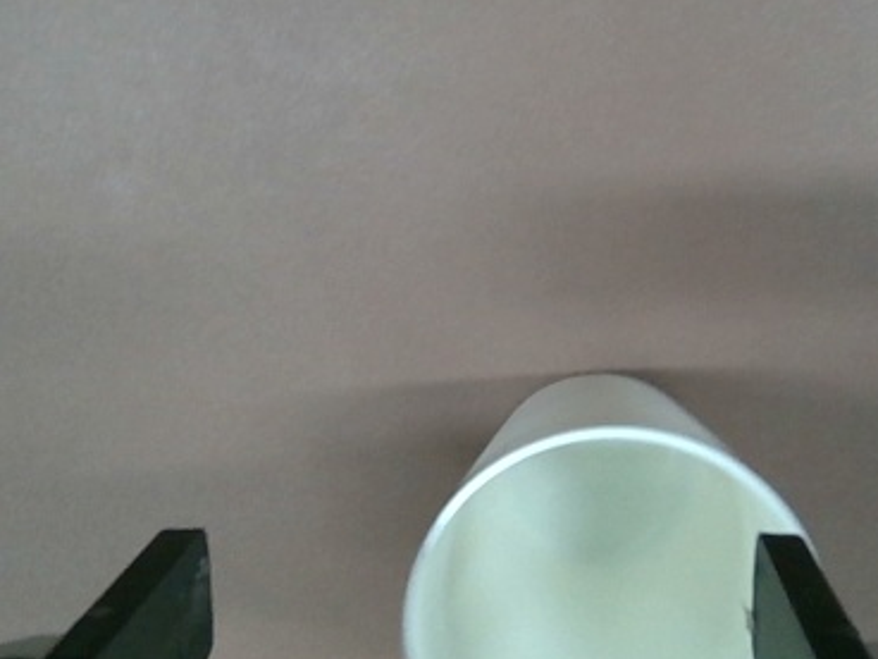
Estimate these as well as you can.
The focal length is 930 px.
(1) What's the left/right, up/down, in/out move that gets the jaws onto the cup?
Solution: Right 2.0cm; down 3.7cm; forward 7.0cm.
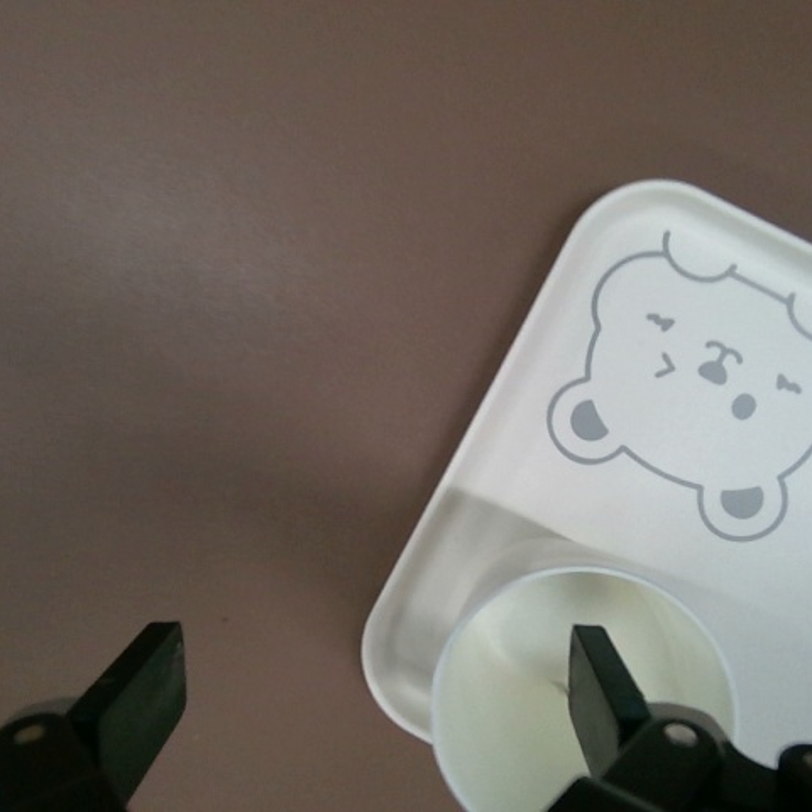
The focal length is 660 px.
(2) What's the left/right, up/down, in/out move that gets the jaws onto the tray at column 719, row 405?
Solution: Right 12.1cm; up 5.8cm; forward 8.0cm.
